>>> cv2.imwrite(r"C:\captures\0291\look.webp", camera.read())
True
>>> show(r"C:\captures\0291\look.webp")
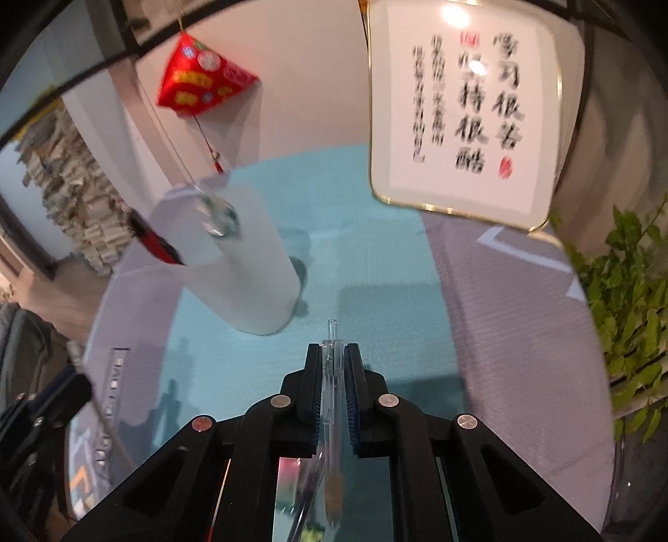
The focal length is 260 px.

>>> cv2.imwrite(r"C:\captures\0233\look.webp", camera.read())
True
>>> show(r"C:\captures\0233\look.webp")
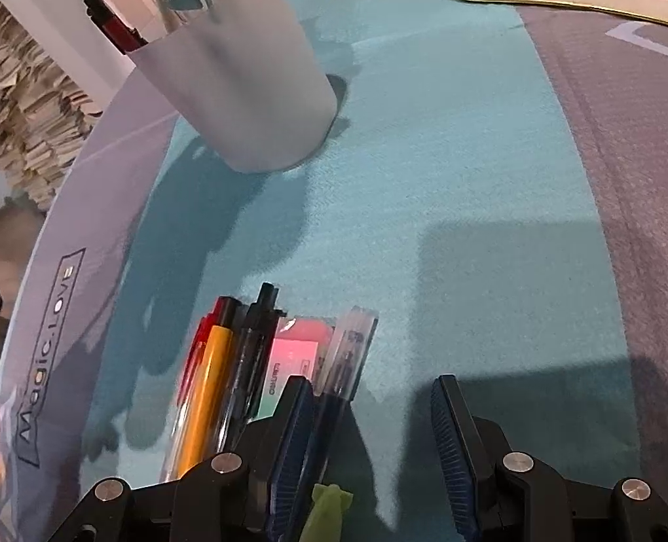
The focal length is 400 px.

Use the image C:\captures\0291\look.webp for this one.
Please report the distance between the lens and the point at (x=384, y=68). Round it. 17 cm.
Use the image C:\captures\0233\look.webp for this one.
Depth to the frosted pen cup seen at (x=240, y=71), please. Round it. 15 cm.
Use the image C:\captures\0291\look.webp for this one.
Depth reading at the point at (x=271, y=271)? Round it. 16 cm.
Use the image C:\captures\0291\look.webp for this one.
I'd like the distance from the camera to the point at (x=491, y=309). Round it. 17 cm.
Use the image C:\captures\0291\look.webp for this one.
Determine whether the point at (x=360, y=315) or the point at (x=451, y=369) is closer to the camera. The point at (x=451, y=369).
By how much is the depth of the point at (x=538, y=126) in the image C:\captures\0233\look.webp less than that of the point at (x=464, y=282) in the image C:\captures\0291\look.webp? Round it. 3 cm.
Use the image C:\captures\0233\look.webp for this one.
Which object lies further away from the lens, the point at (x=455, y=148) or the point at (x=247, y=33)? The point at (x=455, y=148).
